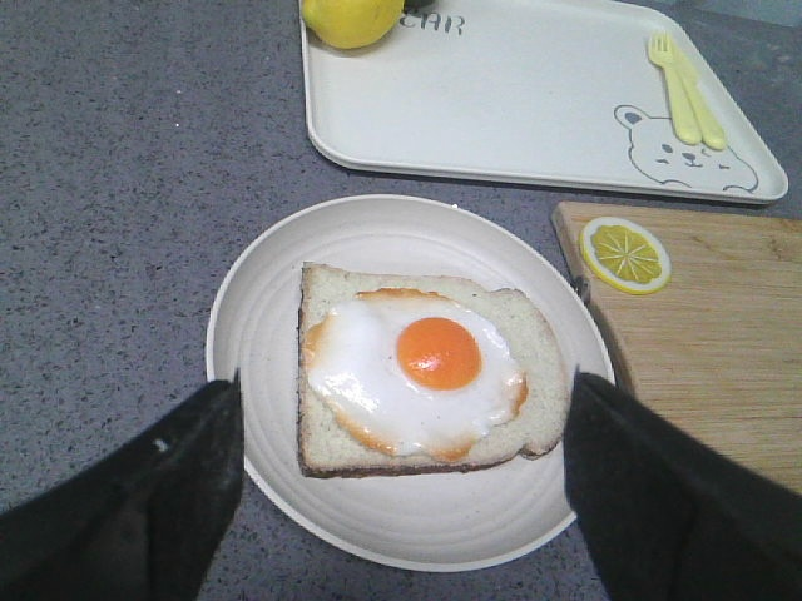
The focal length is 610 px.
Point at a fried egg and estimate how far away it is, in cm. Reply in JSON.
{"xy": [416, 374], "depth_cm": 28.5}
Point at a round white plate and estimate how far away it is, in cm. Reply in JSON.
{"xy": [432, 522], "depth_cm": 26.8}
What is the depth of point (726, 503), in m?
0.071
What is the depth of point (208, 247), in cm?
33.3
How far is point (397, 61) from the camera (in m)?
0.481
